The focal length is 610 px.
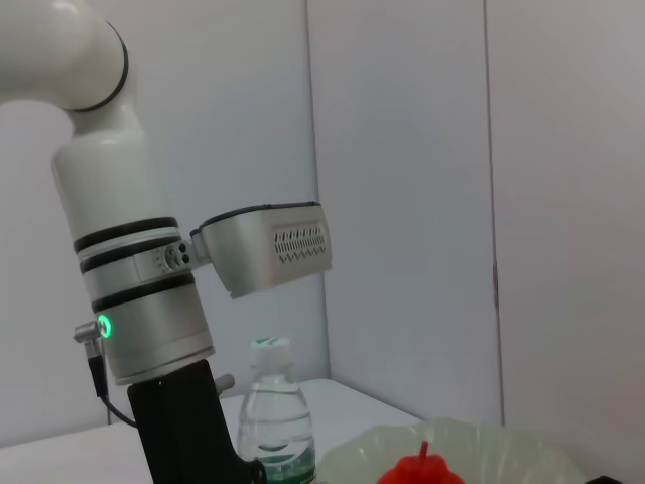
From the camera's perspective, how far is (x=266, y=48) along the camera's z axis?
95.4 centimetres

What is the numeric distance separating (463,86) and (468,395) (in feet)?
1.157

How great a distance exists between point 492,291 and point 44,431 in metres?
0.600

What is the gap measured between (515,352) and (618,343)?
0.124 m

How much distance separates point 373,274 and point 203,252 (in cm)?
53.6

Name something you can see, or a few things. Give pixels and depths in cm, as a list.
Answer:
- bottle (276, 424): 45.2 cm

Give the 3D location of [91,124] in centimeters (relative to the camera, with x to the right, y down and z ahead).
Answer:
(-14.1, -7.0, 36.5)

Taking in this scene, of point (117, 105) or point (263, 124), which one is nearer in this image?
point (117, 105)

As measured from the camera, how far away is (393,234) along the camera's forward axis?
818 millimetres

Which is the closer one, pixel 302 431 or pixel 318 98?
pixel 302 431

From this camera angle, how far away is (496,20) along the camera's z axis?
0.629m

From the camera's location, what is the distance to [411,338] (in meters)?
0.802

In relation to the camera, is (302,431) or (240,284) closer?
(240,284)

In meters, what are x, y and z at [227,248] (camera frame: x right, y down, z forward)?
(-0.057, 0.003, 0.341)

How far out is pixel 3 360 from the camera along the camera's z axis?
78.4 cm

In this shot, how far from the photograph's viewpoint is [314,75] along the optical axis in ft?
3.217

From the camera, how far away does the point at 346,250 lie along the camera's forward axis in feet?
3.072

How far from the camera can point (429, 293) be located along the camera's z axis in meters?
0.759
